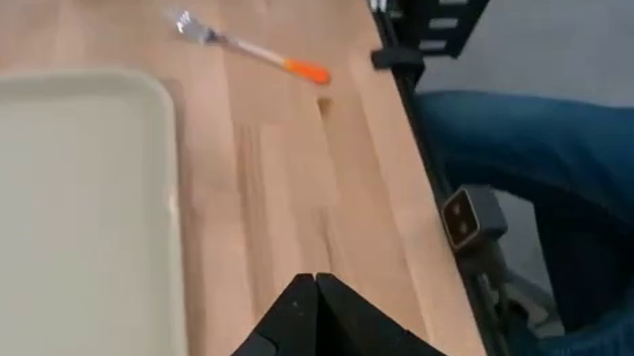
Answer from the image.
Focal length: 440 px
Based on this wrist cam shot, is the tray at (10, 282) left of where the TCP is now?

Yes.

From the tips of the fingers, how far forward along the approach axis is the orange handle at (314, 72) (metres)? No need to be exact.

Approx. 0.42 metres.

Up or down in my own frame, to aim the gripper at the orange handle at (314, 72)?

Up.

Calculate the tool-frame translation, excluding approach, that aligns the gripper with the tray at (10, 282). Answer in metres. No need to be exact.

Left 0.23 metres, then down 0.12 metres.

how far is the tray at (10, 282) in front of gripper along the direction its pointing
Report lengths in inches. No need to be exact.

Approx. 9 inches.

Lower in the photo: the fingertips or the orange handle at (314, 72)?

The fingertips.

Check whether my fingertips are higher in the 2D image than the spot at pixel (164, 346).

Yes.

